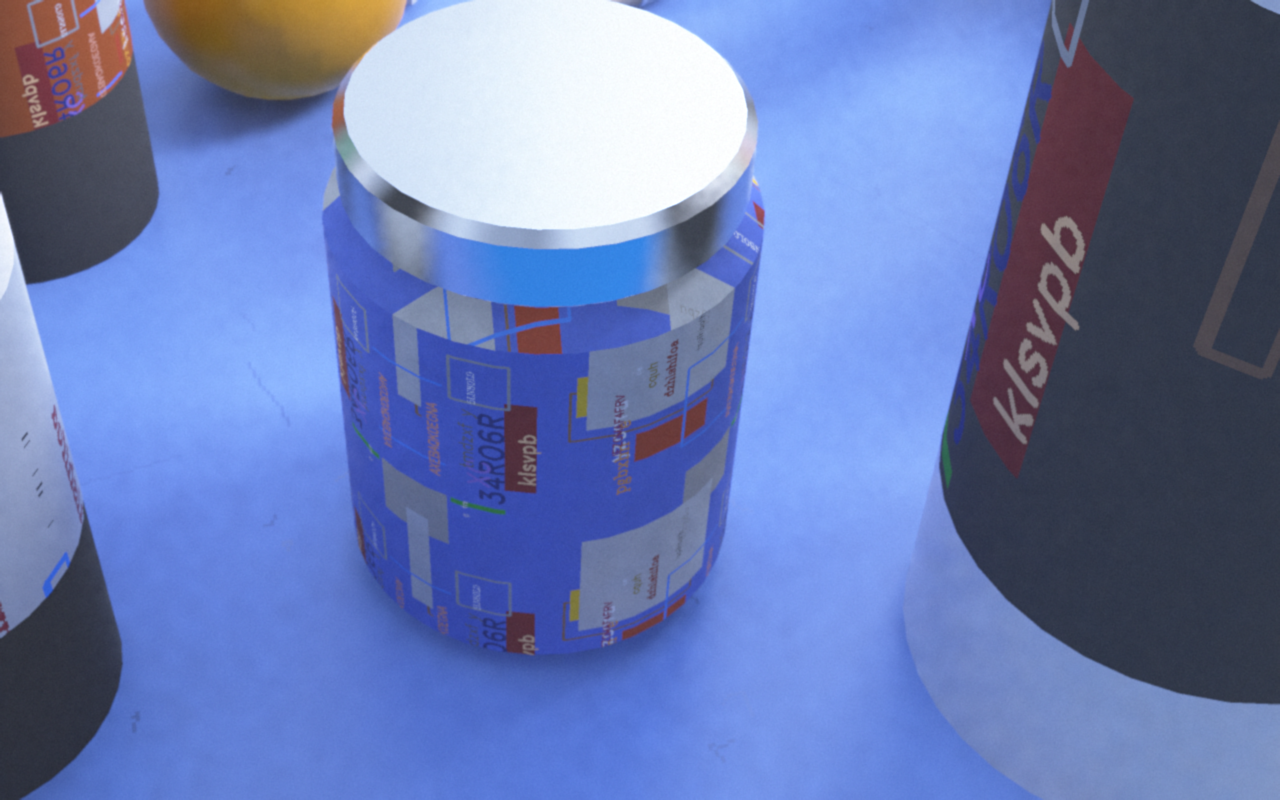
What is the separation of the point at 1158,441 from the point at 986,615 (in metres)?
0.06

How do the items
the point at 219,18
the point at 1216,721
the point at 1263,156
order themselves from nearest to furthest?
the point at 1263,156 < the point at 1216,721 < the point at 219,18

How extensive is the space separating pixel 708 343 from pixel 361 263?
0.182 ft

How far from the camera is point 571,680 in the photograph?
310 mm

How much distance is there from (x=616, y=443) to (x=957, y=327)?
5.43 inches

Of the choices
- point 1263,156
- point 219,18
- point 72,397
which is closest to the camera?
point 1263,156

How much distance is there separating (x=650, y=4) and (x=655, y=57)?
20.5cm

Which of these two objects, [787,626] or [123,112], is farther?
[123,112]

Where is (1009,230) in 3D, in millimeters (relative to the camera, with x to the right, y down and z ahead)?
(55, -25, 254)

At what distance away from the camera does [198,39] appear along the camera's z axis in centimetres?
40.0

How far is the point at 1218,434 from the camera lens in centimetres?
23.0

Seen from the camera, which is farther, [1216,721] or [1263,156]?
[1216,721]

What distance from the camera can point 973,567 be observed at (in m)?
0.28

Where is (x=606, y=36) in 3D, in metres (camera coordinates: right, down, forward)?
(-0.005, -0.060, 0.279)

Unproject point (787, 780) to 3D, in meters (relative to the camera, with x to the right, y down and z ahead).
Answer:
(0.026, 0.067, 0.298)

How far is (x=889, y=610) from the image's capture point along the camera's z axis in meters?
0.33

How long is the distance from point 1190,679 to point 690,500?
3.41 inches

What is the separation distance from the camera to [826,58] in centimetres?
45.8

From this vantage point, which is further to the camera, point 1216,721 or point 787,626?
point 787,626

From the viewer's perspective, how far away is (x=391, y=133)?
25.8 centimetres

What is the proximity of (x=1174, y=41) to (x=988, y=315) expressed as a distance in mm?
68

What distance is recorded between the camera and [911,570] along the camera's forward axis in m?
0.32

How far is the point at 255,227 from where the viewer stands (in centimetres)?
39.6
